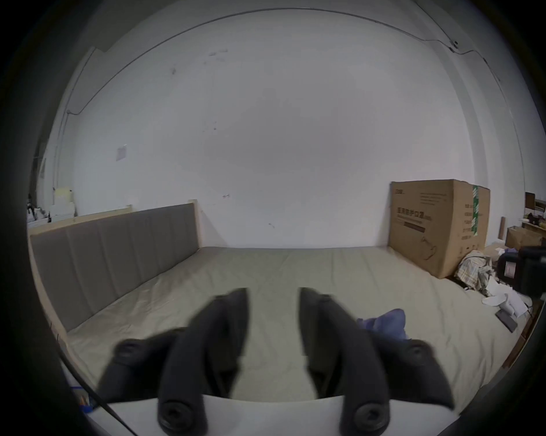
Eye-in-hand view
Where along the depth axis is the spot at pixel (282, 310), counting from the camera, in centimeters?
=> About 50.1 cm.
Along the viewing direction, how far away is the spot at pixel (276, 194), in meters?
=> About 1.129 m.
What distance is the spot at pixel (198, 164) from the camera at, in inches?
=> About 45.8 in.
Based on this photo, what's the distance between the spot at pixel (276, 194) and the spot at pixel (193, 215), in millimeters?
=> About 639 mm.
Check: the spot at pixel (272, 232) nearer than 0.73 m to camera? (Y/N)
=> N.
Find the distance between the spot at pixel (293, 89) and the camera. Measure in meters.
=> About 0.979 m.
